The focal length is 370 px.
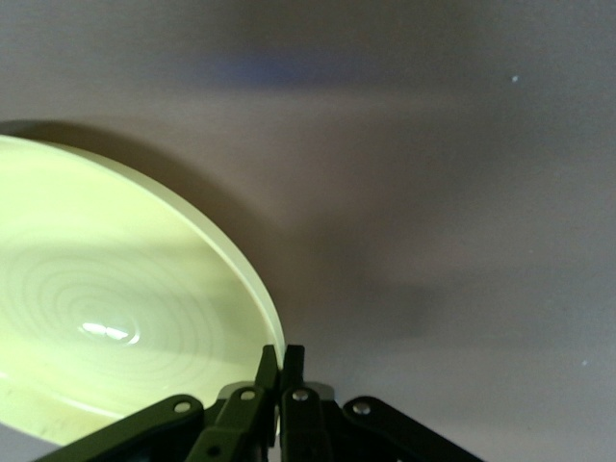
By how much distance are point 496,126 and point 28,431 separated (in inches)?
10.12

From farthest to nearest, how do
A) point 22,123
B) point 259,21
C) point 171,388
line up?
point 171,388 → point 22,123 → point 259,21

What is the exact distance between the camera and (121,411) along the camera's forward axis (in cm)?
20.3

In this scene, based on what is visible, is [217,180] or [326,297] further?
[326,297]

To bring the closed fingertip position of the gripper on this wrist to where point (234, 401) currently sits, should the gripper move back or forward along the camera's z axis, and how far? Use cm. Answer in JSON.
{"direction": "back", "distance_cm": 4.9}

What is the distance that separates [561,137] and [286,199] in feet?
0.294

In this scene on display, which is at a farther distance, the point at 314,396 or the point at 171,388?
the point at 171,388

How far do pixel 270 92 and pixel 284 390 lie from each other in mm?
96

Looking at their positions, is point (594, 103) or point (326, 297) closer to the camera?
point (594, 103)

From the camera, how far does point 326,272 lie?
0.150 meters

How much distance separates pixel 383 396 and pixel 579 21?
6.67 inches

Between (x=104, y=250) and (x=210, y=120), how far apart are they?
74mm

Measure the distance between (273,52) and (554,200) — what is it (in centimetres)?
10.3

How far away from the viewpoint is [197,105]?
117mm

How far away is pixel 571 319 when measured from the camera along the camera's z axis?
15.1 cm

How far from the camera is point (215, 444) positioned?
0.088m

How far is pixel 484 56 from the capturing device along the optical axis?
0.104 m

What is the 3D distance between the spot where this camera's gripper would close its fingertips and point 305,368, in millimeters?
21

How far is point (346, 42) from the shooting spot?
0.106 meters

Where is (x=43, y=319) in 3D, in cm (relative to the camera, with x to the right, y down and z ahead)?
(-13.0, 4.2, 18.0)

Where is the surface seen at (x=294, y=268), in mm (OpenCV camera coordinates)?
(-7, 14, 150)

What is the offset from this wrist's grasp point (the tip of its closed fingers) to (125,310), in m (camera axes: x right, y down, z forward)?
(-0.074, -0.024, 0.006)

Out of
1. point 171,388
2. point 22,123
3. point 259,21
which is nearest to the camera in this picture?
point 259,21

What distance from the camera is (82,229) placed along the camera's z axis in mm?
146

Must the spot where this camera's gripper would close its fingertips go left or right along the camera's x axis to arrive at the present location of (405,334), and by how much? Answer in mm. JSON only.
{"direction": "right", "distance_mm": 53}

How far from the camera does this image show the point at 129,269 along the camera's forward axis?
154mm

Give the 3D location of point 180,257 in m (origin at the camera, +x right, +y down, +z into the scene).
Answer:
(-0.051, 0.010, 0.146)
